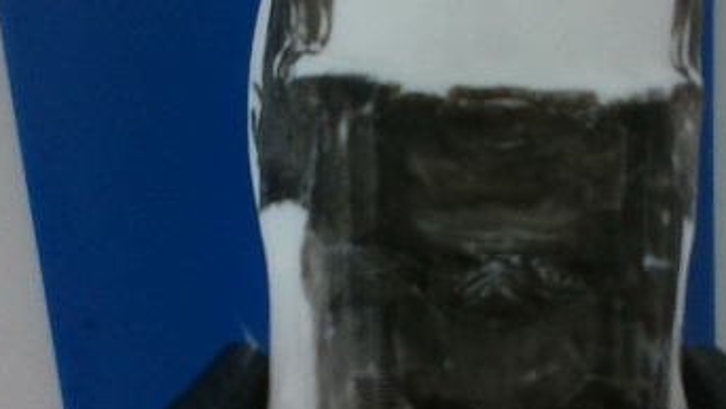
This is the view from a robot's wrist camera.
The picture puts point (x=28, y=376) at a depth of 14.4 cm.
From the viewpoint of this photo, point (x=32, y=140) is 13.7 cm away.
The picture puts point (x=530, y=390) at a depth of 9.3 cm.
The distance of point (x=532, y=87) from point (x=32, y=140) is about 7.7 cm.
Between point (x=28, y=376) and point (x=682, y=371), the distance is 9.2 cm.
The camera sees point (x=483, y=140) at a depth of 9.2 cm.
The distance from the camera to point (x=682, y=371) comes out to 10.9 cm.
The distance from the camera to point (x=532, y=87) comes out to 9.3 cm.
